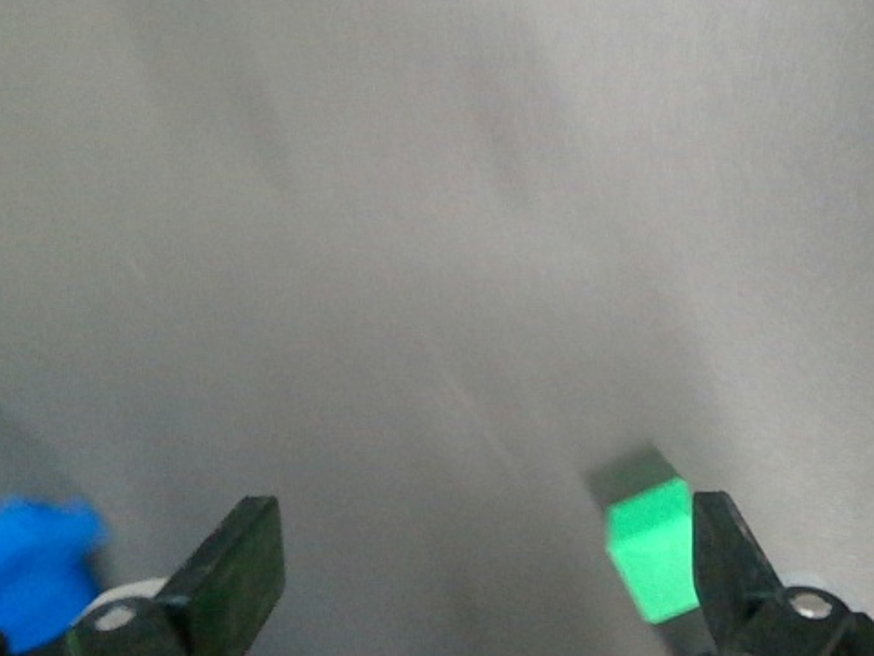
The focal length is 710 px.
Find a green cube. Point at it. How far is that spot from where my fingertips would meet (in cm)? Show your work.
Where the fingertips would meet: pixel (489, 540), depth ~ 16.4 cm
Green cube: pixel (650, 525), depth ~ 27.5 cm
Ahead = object depth - fingertip depth = 27.5 - 16.4 = 11.1 cm
Right of the fingertips ~ 5.6 cm
Down from the fingertips ~ 3.6 cm
Distance = sqrt(ahead**2 + right**2 + down**2) = sqrt(11.1**2 + 5.6**2 + 3.6**2) = 12.9 cm
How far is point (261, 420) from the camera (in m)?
0.323
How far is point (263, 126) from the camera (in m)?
0.302
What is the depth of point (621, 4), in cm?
27.7
